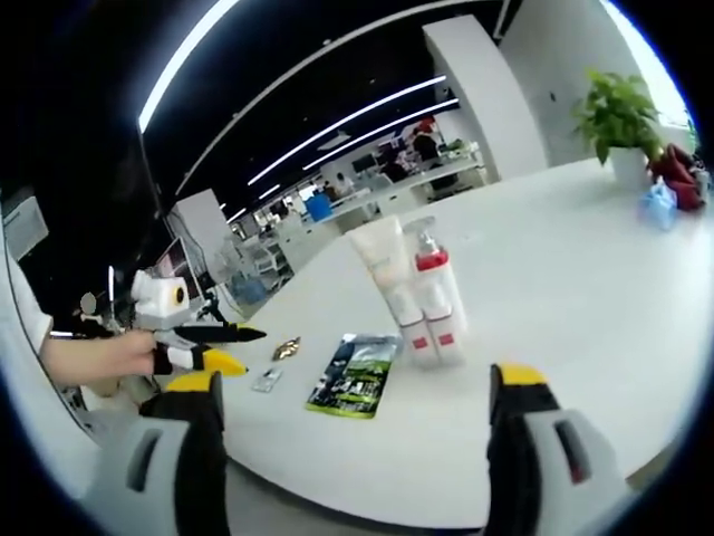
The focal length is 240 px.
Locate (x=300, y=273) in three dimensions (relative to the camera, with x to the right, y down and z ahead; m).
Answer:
(-0.232, 0.027, 0.990)

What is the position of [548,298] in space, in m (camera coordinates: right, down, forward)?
(0.273, 0.045, 0.243)

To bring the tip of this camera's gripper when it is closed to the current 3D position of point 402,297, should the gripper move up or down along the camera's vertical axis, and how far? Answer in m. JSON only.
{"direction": "up", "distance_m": 0.024}

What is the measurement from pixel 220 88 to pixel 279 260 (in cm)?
264.2

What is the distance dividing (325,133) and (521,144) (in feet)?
12.774

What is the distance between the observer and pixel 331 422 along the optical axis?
24.4 centimetres

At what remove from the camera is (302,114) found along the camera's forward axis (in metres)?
3.346

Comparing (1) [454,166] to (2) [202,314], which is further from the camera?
(1) [454,166]

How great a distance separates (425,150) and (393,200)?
1.964 metres

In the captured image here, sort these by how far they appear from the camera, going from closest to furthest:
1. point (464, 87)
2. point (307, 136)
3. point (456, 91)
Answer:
point (464, 87) → point (456, 91) → point (307, 136)

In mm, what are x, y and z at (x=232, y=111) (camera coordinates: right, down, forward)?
(-1620, -2068, 2283)

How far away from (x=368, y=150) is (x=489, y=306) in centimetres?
563.4

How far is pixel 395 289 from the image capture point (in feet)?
0.804

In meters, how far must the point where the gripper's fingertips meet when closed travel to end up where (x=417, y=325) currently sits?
0.119

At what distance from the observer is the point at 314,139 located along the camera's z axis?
4.418 metres

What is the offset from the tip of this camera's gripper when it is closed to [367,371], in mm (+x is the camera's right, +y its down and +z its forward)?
(7, 90, 175)

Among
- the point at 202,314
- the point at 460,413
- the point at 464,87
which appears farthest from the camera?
the point at 464,87

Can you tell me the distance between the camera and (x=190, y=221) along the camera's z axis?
3.675 meters

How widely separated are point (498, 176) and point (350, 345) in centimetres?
267.4

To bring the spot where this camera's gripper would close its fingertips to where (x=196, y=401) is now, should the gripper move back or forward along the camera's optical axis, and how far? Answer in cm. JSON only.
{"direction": "back", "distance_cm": 6.2}

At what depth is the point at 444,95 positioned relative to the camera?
435.8 cm

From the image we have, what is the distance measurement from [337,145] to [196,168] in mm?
3347

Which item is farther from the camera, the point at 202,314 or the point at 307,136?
the point at 307,136

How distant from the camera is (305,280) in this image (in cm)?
85.1

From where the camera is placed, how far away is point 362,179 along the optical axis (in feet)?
16.272

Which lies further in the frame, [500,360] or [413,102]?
[413,102]

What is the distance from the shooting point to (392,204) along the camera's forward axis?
238.7 centimetres
